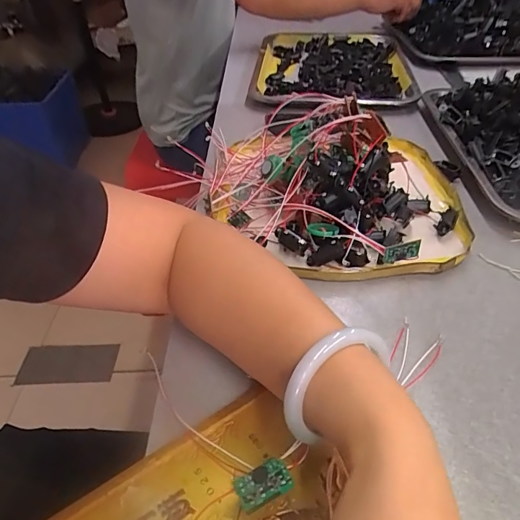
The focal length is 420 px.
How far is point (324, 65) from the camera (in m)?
0.700
